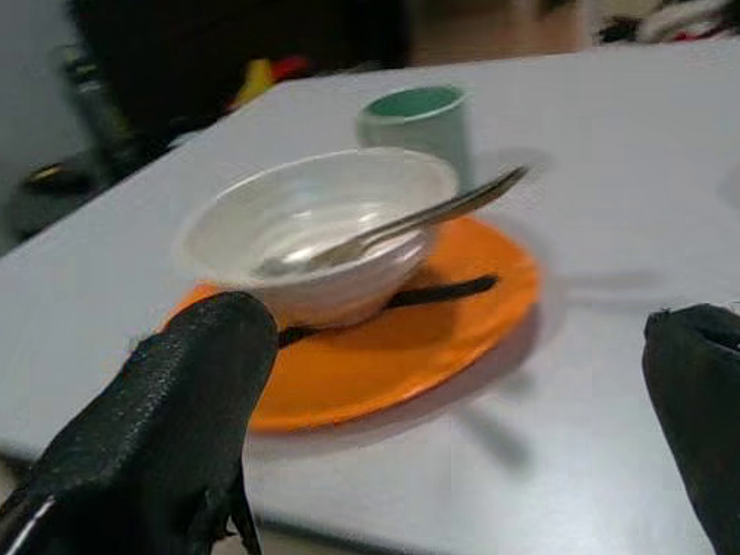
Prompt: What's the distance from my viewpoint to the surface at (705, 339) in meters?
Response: 0.081 m

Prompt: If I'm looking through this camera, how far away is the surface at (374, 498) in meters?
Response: 0.254 m

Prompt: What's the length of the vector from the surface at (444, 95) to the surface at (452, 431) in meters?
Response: 0.293 m

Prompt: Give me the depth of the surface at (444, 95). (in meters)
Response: 0.472 m

